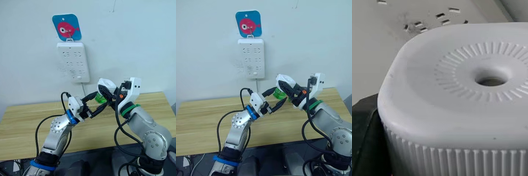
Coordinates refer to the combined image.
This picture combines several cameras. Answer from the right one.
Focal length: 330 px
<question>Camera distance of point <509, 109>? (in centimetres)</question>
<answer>Roughly 6.9 centimetres</answer>
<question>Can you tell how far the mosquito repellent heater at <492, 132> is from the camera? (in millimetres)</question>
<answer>Roughly 65 millimetres</answer>
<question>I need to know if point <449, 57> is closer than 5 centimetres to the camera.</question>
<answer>No</answer>
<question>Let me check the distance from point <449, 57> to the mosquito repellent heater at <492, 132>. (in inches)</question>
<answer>Roughly 1.4 inches</answer>
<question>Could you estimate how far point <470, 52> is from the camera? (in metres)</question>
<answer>Roughly 0.096 metres</answer>
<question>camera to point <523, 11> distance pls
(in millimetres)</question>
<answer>Roughly 254 millimetres</answer>
